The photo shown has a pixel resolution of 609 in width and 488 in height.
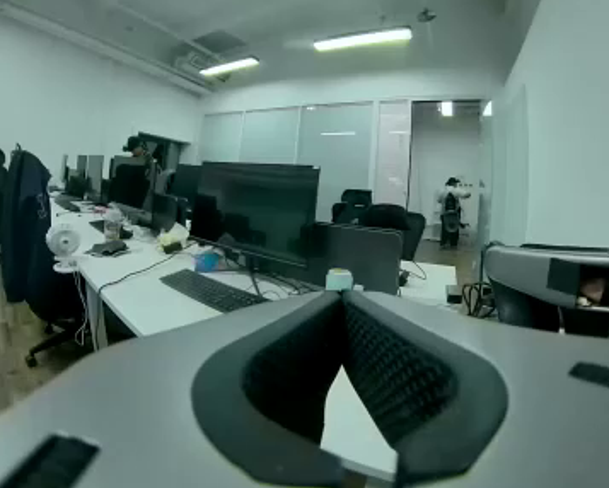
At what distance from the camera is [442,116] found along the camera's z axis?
11.645 ft

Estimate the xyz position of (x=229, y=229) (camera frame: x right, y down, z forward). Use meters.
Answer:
(-0.352, -0.060, 1.221)

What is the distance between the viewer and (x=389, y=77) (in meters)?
3.350

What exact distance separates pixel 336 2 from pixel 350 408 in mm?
4506

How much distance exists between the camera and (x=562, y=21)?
0.772m

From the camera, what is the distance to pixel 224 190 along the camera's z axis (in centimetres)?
122.2

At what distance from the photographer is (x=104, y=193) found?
2477mm

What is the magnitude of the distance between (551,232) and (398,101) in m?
2.937

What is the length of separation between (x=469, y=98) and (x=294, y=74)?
3226 millimetres

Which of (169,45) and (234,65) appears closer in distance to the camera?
(234,65)

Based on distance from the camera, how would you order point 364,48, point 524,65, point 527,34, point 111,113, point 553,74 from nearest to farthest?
point 553,74, point 527,34, point 524,65, point 364,48, point 111,113

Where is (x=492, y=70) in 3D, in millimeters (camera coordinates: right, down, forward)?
(2757, -2403, 2574)

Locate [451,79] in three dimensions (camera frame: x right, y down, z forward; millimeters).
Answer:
(2190, -2372, 2905)

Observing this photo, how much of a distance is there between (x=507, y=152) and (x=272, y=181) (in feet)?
10.189

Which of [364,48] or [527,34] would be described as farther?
[364,48]

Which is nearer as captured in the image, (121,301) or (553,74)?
(121,301)

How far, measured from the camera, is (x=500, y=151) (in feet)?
8.394

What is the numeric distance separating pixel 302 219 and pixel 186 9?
4.751 meters

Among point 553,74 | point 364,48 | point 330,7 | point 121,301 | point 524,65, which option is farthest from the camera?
point 364,48

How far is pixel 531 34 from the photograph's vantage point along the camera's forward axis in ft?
4.258

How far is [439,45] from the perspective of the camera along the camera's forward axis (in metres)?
2.837

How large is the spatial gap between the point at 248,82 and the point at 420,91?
3.635m

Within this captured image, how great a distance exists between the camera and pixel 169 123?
17.131ft
